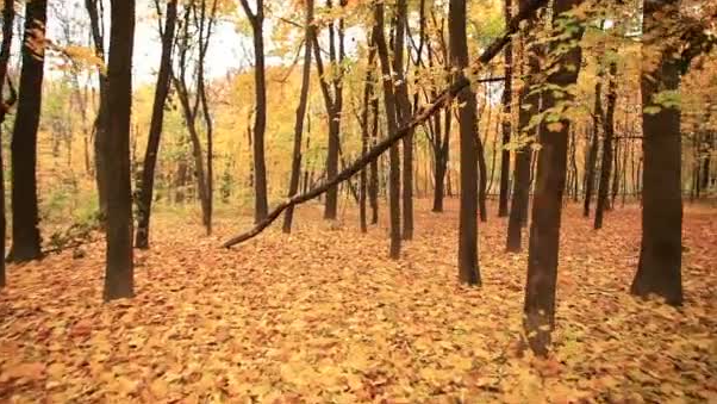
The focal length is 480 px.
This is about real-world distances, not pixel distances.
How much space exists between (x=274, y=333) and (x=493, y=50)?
440 cm

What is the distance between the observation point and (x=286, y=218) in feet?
49.7

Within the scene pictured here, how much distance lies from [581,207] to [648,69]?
903 inches

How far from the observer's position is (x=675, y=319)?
6.56 metres

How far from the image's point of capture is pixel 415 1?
37.5 ft

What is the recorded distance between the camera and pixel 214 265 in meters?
10.1

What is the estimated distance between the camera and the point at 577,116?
4589mm

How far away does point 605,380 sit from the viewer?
187 inches

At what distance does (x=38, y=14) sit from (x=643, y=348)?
471 inches

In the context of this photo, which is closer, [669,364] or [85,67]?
[669,364]

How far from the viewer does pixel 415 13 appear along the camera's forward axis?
18.1m

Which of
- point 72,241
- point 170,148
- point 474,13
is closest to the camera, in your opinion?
point 72,241

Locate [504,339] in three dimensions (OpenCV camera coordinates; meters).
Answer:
(1.80, 1.69, 5.90)

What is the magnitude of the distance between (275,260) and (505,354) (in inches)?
257

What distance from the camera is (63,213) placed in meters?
18.9

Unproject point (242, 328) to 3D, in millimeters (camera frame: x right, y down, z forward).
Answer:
(-1560, 1695, 6423)

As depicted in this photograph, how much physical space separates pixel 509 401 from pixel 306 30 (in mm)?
13608

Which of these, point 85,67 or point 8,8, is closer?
point 8,8

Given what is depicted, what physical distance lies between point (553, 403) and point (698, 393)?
1.38 m

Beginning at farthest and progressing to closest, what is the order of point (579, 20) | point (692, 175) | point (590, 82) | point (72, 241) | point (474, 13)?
point (692, 175) → point (474, 13) → point (72, 241) → point (590, 82) → point (579, 20)

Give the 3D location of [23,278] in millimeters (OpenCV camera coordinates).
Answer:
(-6194, 1408, 8826)

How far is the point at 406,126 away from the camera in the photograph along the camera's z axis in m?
5.67

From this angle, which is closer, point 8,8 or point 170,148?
point 8,8
